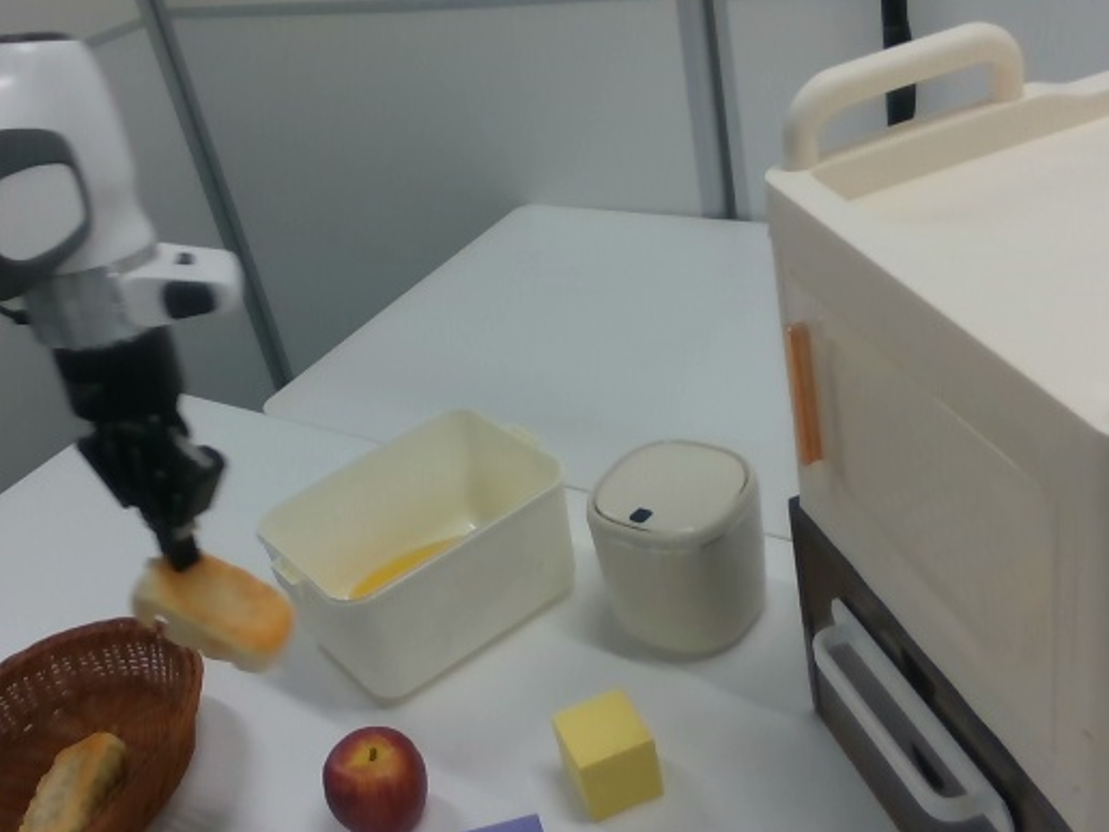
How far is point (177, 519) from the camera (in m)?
0.87
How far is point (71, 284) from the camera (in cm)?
77.6
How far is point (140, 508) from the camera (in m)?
0.89
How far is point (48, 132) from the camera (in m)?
0.73
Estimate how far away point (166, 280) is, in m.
0.79
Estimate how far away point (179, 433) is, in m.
0.85
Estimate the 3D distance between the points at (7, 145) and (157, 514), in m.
0.28
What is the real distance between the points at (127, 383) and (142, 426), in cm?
3.9
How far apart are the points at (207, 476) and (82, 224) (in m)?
0.19
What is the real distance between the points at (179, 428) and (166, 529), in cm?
8.2
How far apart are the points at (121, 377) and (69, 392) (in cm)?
4.3
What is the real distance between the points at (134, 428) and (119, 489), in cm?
6.6
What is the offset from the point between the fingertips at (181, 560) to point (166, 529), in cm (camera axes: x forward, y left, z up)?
-2.7, 0.4, 2.3
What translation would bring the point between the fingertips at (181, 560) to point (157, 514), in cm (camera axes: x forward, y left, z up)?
-3.4, 0.8, 3.3
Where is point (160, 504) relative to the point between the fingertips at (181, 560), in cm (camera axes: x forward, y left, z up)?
-4.2, 0.5, 4.1
